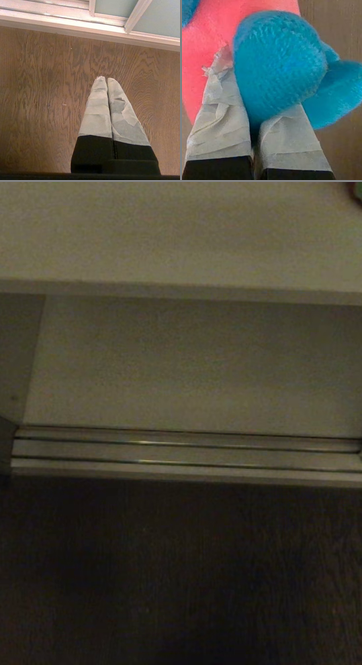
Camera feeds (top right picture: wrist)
Prompt: depth of point x=327, y=16
Response: 585 millimeters

Prompt: Give the depth of point x=351, y=33 relative to the camera.
Response: 593 millimeters

Prompt: what is distance of point x=328, y=17 to the camera
Response: 585 millimeters

Prompt: Need depth of point x=182, y=131 from the camera.
Response: 568 millimeters

Prompt: Distance of point x=343, y=132 from camera < 930 millimeters?
Response: yes

Prompt: Could you work out the distance between point x=351, y=33 and point x=182, y=131?
Response: 368 millimeters

Prompt: Length of the straight line joining point x=328, y=17 and point x=327, y=16?
Response: 3 millimeters

